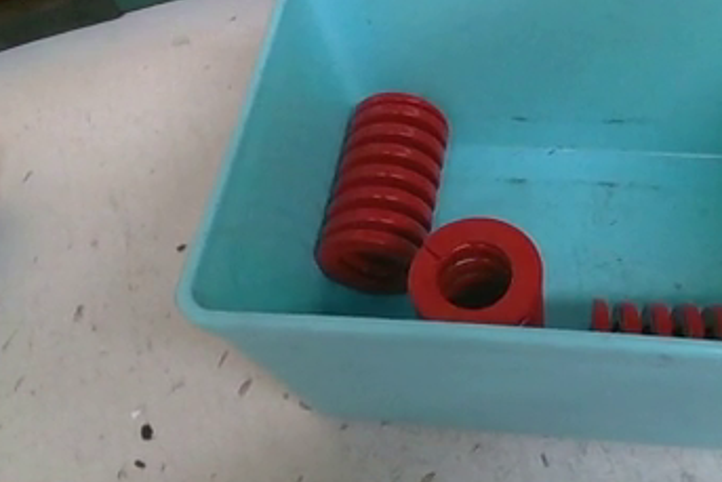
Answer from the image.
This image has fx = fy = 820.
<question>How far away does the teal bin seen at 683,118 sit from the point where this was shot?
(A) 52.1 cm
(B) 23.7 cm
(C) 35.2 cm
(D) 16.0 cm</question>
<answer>(B) 23.7 cm</answer>
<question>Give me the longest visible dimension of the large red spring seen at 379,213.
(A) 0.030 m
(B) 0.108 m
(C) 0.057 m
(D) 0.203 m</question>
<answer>(C) 0.057 m</answer>
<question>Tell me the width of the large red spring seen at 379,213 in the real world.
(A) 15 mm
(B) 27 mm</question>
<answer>(B) 27 mm</answer>
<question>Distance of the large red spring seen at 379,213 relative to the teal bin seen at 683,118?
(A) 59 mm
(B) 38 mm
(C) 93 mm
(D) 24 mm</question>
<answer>(C) 93 mm</answer>
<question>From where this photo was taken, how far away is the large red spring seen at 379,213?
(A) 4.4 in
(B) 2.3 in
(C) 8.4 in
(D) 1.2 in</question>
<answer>(C) 8.4 in</answer>
